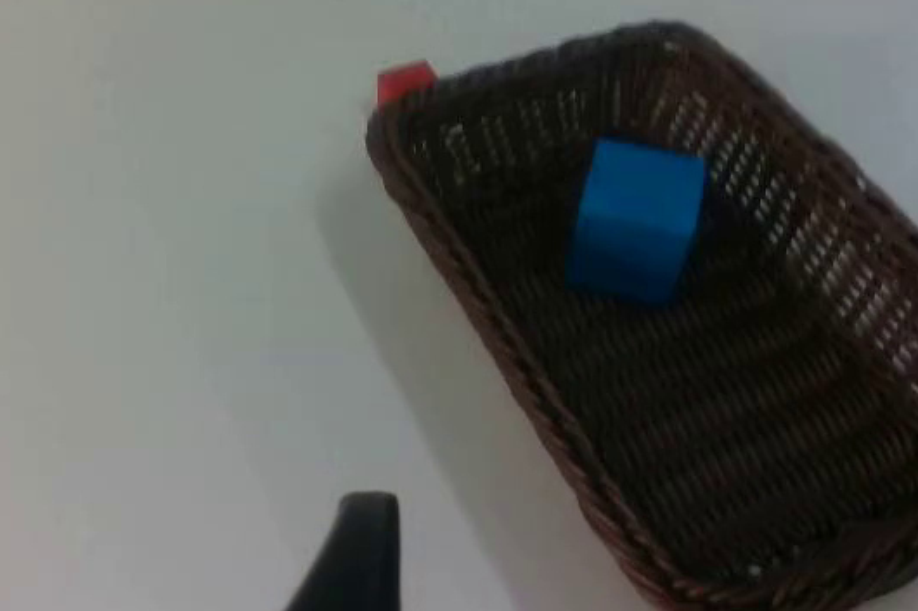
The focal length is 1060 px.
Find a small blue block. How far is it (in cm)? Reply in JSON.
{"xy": [641, 198], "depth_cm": 46.5}
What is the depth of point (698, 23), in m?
0.657
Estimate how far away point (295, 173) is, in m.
0.576
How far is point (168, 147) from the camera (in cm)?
59.4
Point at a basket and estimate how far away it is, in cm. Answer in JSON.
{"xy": [735, 428], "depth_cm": 45.0}
